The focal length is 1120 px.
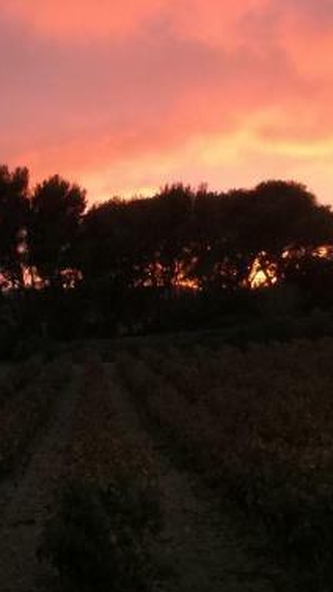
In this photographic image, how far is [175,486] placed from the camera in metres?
17.7

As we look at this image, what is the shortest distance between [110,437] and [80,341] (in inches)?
2421

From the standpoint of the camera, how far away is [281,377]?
32590 mm

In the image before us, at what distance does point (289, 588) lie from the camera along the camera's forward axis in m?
10.9

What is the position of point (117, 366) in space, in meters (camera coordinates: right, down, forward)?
(-2.36, 3.34, 54.12)

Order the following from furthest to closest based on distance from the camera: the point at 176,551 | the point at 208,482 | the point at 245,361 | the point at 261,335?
the point at 261,335
the point at 245,361
the point at 208,482
the point at 176,551

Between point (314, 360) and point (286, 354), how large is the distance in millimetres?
6676

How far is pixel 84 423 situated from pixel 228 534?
1139 cm

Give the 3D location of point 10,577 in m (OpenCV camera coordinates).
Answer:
(-1.64, 2.93, 12.23)

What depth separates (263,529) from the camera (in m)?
13.6

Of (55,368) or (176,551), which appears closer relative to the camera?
(176,551)

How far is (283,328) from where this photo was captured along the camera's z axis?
222 feet

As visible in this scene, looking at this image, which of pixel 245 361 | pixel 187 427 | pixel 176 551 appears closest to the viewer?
pixel 176 551

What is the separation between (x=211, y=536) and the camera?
1375 cm

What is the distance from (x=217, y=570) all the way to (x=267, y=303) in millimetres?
67461

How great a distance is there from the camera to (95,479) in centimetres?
1031

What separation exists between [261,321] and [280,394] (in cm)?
4644

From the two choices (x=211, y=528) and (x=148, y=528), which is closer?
(x=148, y=528)

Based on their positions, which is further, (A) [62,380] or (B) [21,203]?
(B) [21,203]

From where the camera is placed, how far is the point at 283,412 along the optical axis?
66.2 feet

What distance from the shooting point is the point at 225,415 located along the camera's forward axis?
22.8 meters

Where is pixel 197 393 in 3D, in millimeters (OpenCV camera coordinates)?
(825, 2590, 30527)

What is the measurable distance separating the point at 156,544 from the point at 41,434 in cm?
1401
